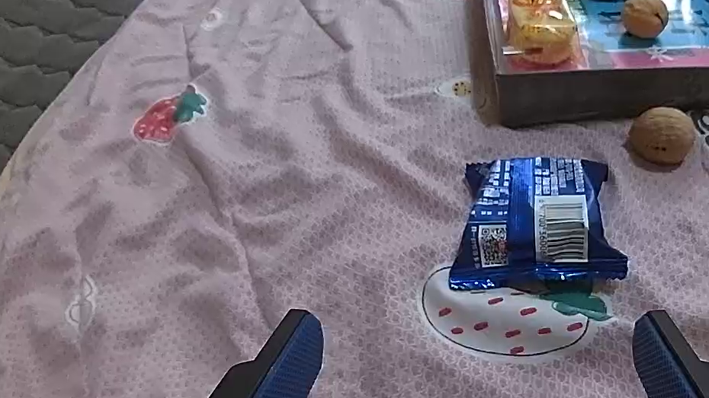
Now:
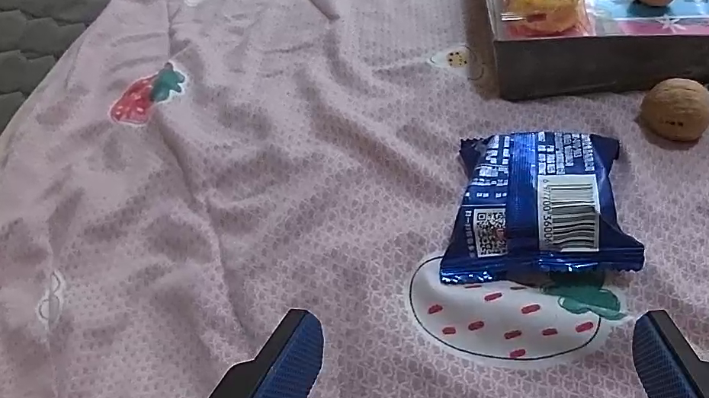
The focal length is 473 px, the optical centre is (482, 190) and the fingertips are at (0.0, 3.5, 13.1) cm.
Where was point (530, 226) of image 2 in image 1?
[527, 240]
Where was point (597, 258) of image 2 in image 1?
[586, 268]
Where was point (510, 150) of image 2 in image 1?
[510, 173]
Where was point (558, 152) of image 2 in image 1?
[552, 175]
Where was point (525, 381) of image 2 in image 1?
[524, 374]
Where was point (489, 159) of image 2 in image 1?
[492, 181]
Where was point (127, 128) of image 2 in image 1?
[152, 146]
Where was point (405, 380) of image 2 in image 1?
[419, 372]
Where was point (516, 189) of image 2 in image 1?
[516, 207]
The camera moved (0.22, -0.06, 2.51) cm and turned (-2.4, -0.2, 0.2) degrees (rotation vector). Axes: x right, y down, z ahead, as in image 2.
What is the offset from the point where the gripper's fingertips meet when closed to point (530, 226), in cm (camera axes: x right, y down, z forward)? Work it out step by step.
Match in image 1: (527, 240)
Lens distortion: small
Without the rotation = (527, 240) rotated by (2.4, 0.2, -0.2) degrees = (529, 220)
Disparity in y = 220 - 226 = -6 px, too small to triangulate
Depth ≈ 16.1 cm
Right of the camera = (x - centre x) × depth / focal length = (530 - 482) × 16.1 / 473 = 1.6 cm
Down from the camera = (y - centre y) × depth / focal length = (226 - 190) × 16.1 / 473 = 1.2 cm
From the fingertips = (right, down, depth) - fingertips = (1.6, 1.2, 16.1) - (0.0, 3.5, 13.1) = (1.6, -2.3, 3.0) cm
Between the fingers? no
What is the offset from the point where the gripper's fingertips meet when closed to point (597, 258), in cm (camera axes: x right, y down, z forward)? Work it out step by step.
Match in image 1: (586, 268)
Lens distortion: too large to triangulate
Depth ≈ 16.1 cm
Right of the camera = (x - centre x) × depth / focal length = (597 - 482) × 16.1 / 473 = 3.9 cm
Down from the camera = (y - centre y) × depth / focal length = (258 - 190) × 16.1 / 473 = 2.3 cm
From the fingertips = (right, down, depth) - fingertips = (3.9, 2.3, 16.1) - (0.0, 3.5, 13.1) = (3.9, -1.2, 3.0) cm
Between the fingers? no
